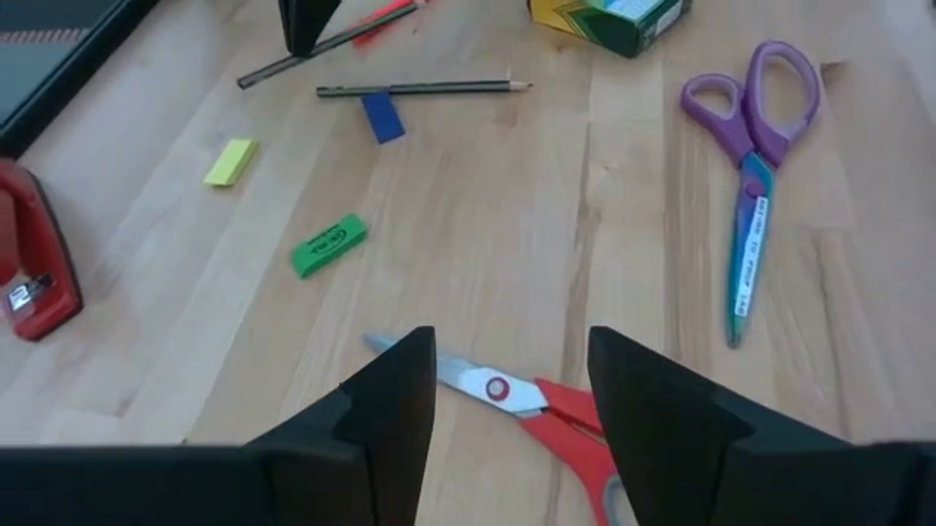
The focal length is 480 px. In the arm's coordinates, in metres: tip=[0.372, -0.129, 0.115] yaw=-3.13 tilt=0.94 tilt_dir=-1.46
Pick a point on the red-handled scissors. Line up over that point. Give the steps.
Red-handled scissors: at (553, 408)
Spot straight below the gripper: (534, 459)
Gap right in the image ≈ 0.010 m
Gap up in the image ≈ 0.020 m
Image right, in the arm's axes = (cos(yaw), sin(yaw)) = (cos(-3.13), sin(-3.13)) = (-1.000, -0.012)
Image up, in the arm's axes = (-sin(yaw), cos(yaw)) = (0.012, -1.000)
Move = gap right · image right + gap up · image up = 0.010 · (-1.000, -0.012) + 0.020 · (0.012, -1.000) = (-0.010, -0.020) m
Goal = tip + move = (0.372, -0.129) + (-0.010, -0.020) = (0.362, -0.149) m
Distance to move = √((-0.010)² + (-0.020)²) = 0.022 m
Lined up to begin with (within 0.02 m)? 0.022 ≥ 0.02, so no
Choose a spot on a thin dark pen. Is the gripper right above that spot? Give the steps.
Thin dark pen: at (337, 43)
Spot straight below the gripper: (534, 459)
Gap right in the image ≈ -0.147 m
Gap up in the image ≈ 0.352 m
Image right, in the arm's axes = (cos(yaw), sin(yaw)) = (cos(-3.13), sin(-3.13)) = (-1.000, -0.012)
Image up, in the arm's axes = (-sin(yaw), cos(yaw)) = (0.012, -1.000)
Move = gap right · image right + gap up · image up = -0.147 · (-1.000, -0.012) + 0.352 · (0.012, -1.000) = (0.151, -0.350) m
Goal = tip + move = (0.372, -0.129) + (0.151, -0.350) = (0.523, -0.479) m
Distance to move = √(0.151² + (-0.350)²) = 0.381 m
Lined up (within 0.02 m)? 0.381 ≥ 0.02, so no
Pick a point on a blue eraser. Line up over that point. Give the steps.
Blue eraser: at (378, 104)
Spot straight below the gripper: (534, 459)
Gap right in the image ≈ -0.096 m
Gap up in the image ≈ 0.250 m
Image right, in the arm's axes = (cos(yaw), sin(yaw)) = (cos(-3.13), sin(-3.13)) = (-1.000, -0.012)
Image up, in the arm's axes = (-sin(yaw), cos(yaw)) = (0.012, -1.000)
Move = gap right · image right + gap up · image up = -0.096 · (-1.000, -0.012) + 0.250 · (0.012, -1.000) = (0.099, -0.249) m
Goal = tip + move = (0.372, -0.129) + (0.099, -0.249) = (0.471, -0.378) m
Distance to move = √(0.099² + (-0.249)²) = 0.268 m
Lined up to begin with (within 0.02 m)? 0.268 ≥ 0.02, so no
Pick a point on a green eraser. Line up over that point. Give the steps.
Green eraser: at (313, 254)
Spot straight below the gripper: (534, 459)
Gap right in the image ≈ -0.125 m
Gap up in the image ≈ 0.120 m
Image right, in the arm's axes = (cos(yaw), sin(yaw)) = (cos(-3.13), sin(-3.13)) = (-1.000, -0.012)
Image up, in the arm's axes = (-sin(yaw), cos(yaw)) = (0.012, -1.000)
Move = gap right · image right + gap up · image up = -0.125 · (-1.000, -0.012) + 0.120 · (0.012, -1.000) = (0.126, -0.118) m
Goal = tip + move = (0.372, -0.129) + (0.126, -0.118) = (0.498, -0.247) m
Distance to move = √(0.126² + (-0.118)²) = 0.173 m
Lined up to begin with (within 0.02 m)? 0.173 ≥ 0.02, so no
